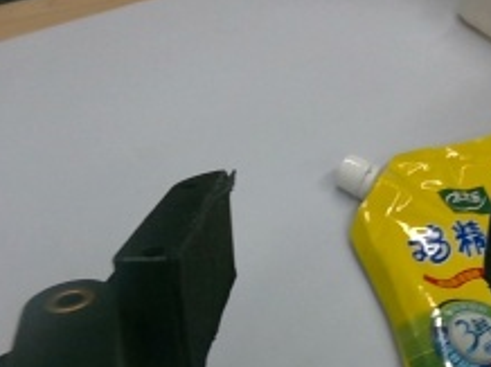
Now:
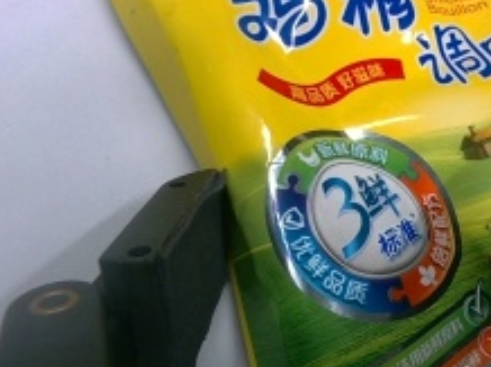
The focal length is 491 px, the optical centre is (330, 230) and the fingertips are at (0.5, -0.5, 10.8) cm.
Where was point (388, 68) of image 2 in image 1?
[481, 272]
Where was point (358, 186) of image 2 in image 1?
[472, 323]
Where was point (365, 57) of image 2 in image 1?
[470, 267]
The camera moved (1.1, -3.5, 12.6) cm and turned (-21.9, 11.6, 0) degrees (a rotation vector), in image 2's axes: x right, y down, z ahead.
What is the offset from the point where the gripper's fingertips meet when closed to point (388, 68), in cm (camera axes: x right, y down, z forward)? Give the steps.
In image 1: (481, 272)
Lens distortion: small, but the point shifts too little to triangulate reliably
Depth ≈ 11.4 cm
Right of the camera = (x − centre x) × depth ÷ focal length = (388 − 330) × 11.4 ÷ 491 = 1.3 cm
Down from the camera = (y − centre y) × depth ÷ focal length = (68 − 230) × 11.4 ÷ 491 = -3.8 cm
Offset = (right, down, depth) − fingertips = (1.3, -3.8, 11.4) − (0.5, -0.5, 10.8) = (0.8, -3.3, 0.6) cm
Between the fingers? no
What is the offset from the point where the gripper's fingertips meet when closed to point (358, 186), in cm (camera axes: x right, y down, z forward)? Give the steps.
In image 1: (472, 323)
Lens distortion: small
Corrected for the turn = (472, 323) rotated by (21.9, -11.6, 0) degrees = (368, 132)
Disparity in y = 132 − 186 = -54 px
Pixels from centre = 132 − 230 = -98 px
Depth = (focal length × move down − pixels from centre × move ahead) ÷ disparity = (491 × (-3.5) − (-98) × 12.6) ÷ (-54) = (-1718.5 − (-1234.8)) ÷ (-54) = -483.7 ÷ (-54) = 9.0 cm
Right of the camera = (x − centre x) × depth ÷ focal length = (358 − 330) × 9.0 ÷ 491 = 0.5 cm
Down from the camera = (y − centre y) × depth ÷ focal length = (186 − 230) × 9.0 ÷ 491 = -0.8 cm
Offset = (right, down, depth) − fingertips = (0.5, -0.8, 9.0) − (0.5, -0.5, 10.8) = (0.0, -0.3, -1.8) cm
Between the fingers? yes
